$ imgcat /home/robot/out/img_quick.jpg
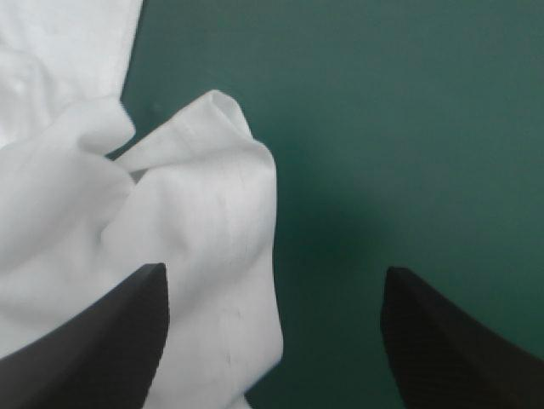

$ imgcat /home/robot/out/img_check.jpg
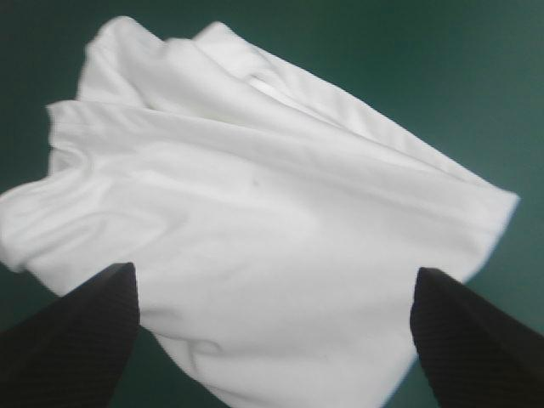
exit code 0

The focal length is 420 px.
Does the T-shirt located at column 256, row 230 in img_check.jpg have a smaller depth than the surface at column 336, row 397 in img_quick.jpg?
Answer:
no
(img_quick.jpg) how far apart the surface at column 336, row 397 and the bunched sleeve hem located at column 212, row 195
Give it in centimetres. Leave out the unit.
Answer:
10.6
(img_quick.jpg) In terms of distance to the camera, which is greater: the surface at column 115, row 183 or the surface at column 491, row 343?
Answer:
surface at column 115, row 183
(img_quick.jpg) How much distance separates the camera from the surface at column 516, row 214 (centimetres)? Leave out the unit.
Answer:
18.0
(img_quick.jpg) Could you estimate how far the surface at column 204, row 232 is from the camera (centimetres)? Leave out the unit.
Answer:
16.3
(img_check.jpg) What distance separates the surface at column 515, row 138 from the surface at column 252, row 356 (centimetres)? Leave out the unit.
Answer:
19.2
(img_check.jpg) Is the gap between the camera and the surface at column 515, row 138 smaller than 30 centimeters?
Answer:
yes
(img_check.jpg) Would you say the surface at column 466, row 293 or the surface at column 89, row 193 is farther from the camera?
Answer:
surface at column 89, row 193
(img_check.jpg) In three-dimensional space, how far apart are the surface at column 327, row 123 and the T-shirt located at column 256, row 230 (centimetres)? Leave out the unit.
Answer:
8.1
